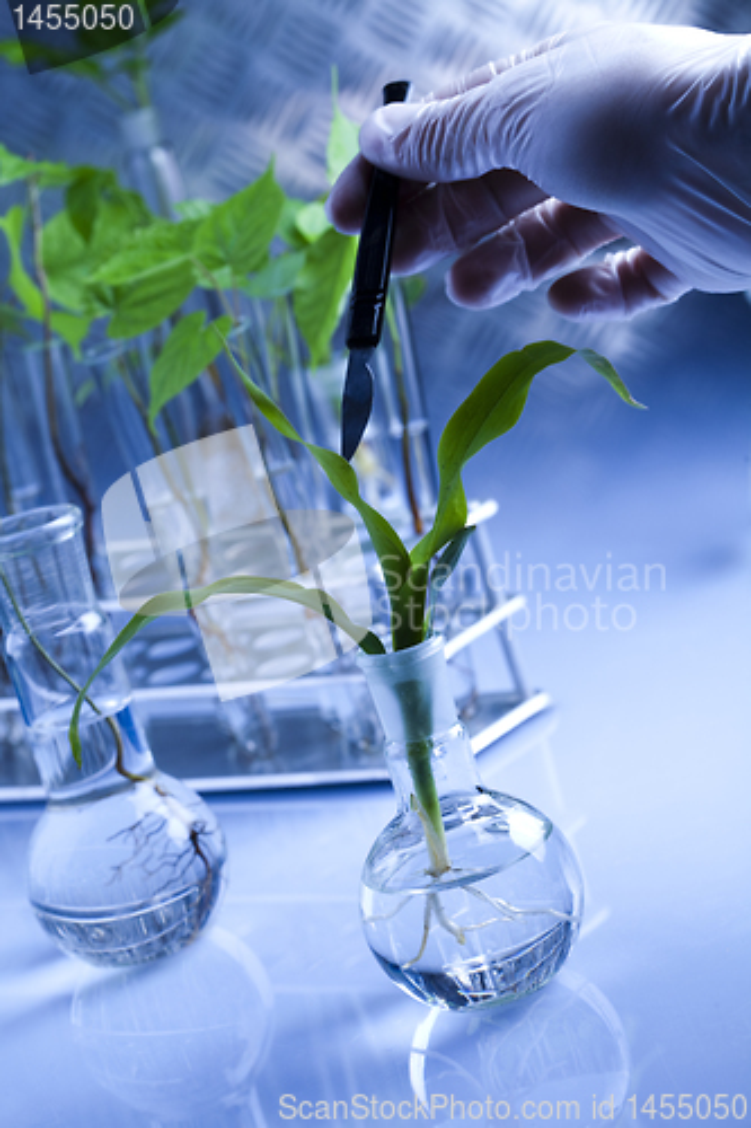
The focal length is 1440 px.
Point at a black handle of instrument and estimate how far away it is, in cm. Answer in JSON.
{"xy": [375, 249], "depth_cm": 60.9}
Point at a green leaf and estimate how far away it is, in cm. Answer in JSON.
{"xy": [204, 596], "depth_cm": 53.8}
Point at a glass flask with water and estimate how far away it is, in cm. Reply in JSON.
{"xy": [458, 856], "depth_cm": 54.5}
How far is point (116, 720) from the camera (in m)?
0.634
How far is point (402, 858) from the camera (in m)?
0.553
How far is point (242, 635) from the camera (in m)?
0.823
